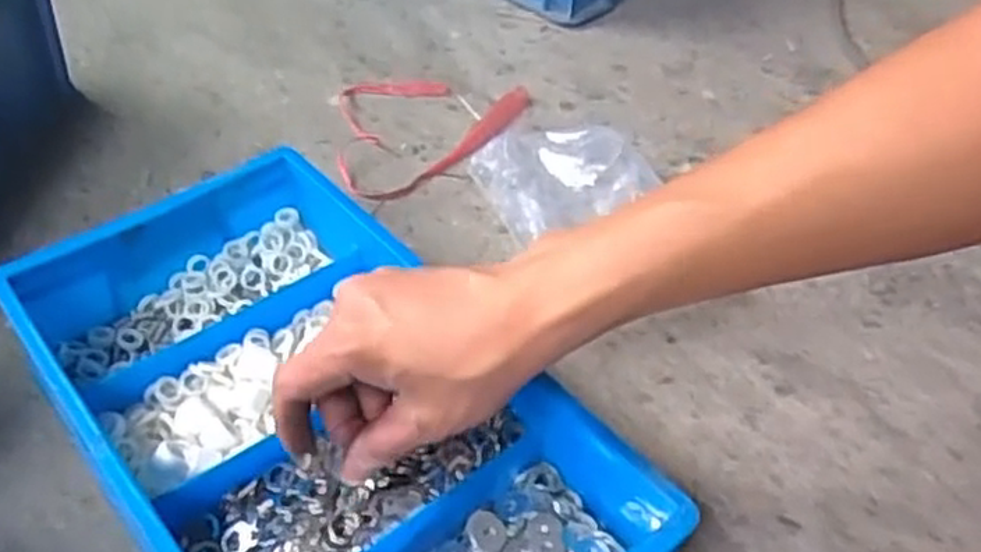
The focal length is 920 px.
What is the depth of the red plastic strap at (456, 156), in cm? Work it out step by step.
Opposite edges: (337, 109), (532, 101)
Actual span ≈ 16.1 cm
Span in the image = √((532 - 337)² + (109 - 101)²) = 195 px
Depth = focal length × actual span / span in the image = 920 × 16.1 / 195 = 76.0 cm
